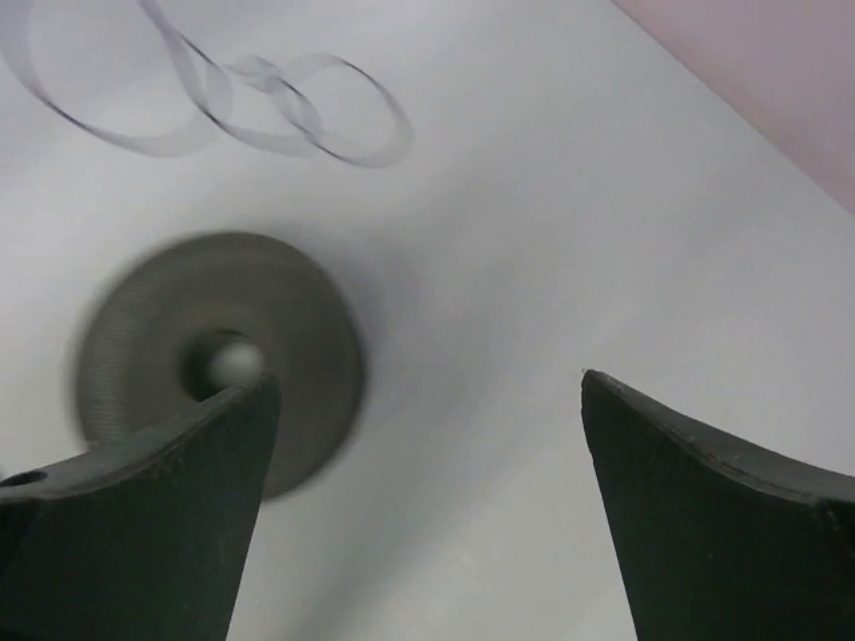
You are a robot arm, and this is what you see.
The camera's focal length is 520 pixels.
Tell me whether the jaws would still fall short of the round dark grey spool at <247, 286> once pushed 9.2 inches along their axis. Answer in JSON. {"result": false}
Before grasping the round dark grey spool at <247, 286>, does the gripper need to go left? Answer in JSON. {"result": true}
